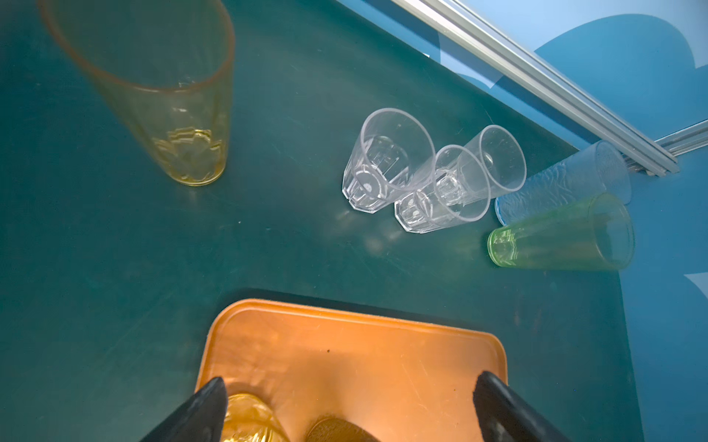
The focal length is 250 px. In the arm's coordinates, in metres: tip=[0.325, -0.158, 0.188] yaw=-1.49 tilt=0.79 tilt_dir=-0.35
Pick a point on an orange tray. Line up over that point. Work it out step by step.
Orange tray: at (387, 373)
Spot straight below the gripper: (279, 339)
Offset right in the image ≈ 0.122 m
Offset up in the image ≈ -0.040 m
Image right, in the arm's axes = (cos(yaw), sin(yaw)) = (cos(-1.49), sin(-1.49)) = (0.081, -0.997)
Image up, in the arm's axes = (-sin(yaw), cos(yaw)) = (0.997, 0.081)
Move = offset right × image right + offset up × image up = 0.122 × (0.081, -0.997) + (-0.040) × (0.997, 0.081) = (-0.030, -0.125) m
Goal = tip + move = (0.325, -0.158) + (-0.030, -0.125) = (0.295, -0.283) m
Length of the move = √((-0.030)² + (-0.125)²) = 0.129 m
Lined up before moving (within 0.02 m)? 0.129 ≥ 0.02, so no
